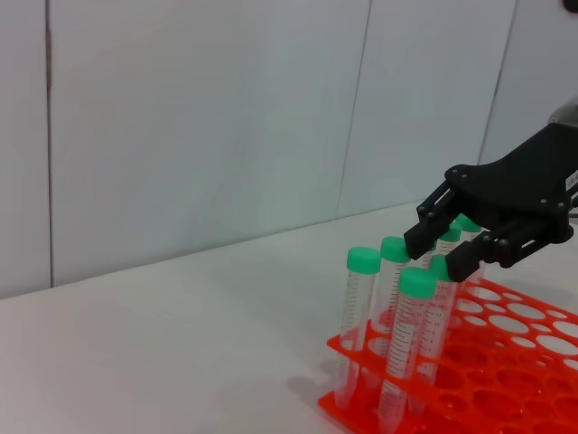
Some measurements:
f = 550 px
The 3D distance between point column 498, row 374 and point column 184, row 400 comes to 21 cm.
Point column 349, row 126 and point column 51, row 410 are 49 cm apart.
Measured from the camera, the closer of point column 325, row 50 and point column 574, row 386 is point column 574, row 386.
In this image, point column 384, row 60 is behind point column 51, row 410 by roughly 35 cm.
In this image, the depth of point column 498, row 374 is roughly 36 cm.
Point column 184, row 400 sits 37 cm from the camera.
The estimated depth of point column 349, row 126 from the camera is 71 cm.
